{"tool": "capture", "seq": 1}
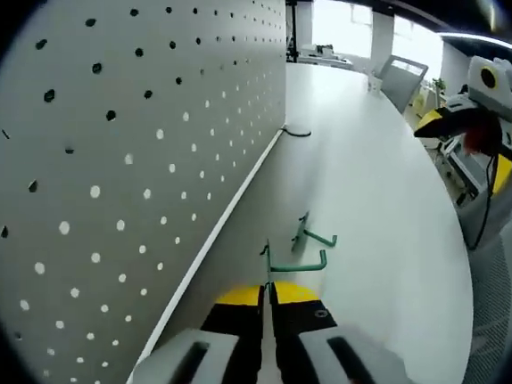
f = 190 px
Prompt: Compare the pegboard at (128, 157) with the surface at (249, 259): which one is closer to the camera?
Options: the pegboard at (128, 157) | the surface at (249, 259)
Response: the pegboard at (128, 157)

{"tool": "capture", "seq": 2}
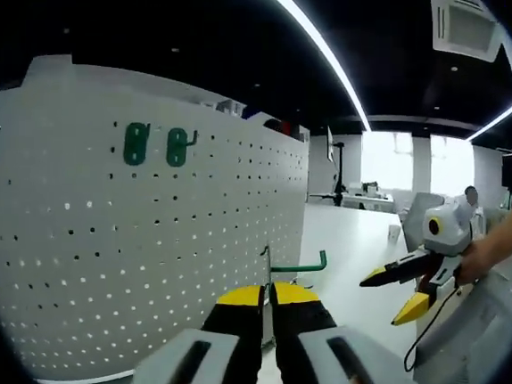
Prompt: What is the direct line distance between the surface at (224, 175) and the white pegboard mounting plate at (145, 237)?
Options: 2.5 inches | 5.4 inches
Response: 5.4 inches

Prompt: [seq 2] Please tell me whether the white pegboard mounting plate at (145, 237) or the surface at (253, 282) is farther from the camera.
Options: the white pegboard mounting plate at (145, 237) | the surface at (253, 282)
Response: the surface at (253, 282)

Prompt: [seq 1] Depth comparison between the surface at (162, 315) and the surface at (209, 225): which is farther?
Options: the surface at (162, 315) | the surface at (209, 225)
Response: the surface at (209, 225)

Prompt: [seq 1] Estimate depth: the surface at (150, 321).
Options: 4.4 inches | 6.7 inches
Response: 4.4 inches

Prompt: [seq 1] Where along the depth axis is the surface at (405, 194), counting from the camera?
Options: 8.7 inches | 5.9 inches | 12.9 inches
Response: 8.7 inches

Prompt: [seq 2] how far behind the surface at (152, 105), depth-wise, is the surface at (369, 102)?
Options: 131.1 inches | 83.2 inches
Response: 131.1 inches

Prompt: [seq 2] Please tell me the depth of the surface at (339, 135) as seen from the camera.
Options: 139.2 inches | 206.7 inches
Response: 206.7 inches

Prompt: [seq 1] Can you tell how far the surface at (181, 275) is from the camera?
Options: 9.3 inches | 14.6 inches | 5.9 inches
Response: 5.9 inches

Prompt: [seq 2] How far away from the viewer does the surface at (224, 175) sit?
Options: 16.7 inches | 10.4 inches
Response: 10.4 inches

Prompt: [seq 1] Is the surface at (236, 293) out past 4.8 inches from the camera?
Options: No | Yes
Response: No

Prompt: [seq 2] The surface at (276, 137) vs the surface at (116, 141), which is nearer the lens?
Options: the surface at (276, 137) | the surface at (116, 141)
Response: the surface at (116, 141)

